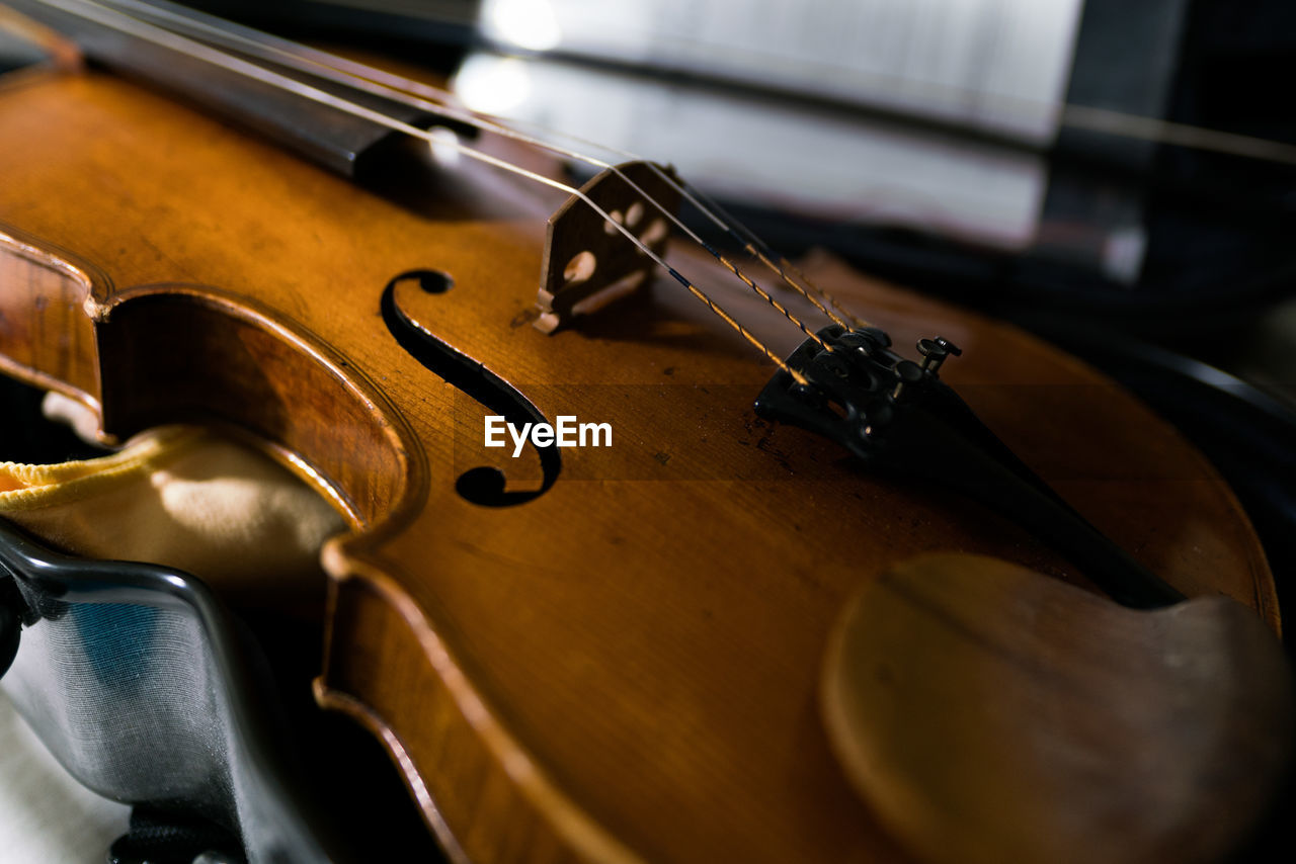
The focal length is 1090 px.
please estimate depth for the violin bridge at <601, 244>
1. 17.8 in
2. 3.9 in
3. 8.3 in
3
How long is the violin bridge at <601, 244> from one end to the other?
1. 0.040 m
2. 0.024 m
1
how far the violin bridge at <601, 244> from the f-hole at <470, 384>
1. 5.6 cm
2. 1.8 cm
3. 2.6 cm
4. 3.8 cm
4
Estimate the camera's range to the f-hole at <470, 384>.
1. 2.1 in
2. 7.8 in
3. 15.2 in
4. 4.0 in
2
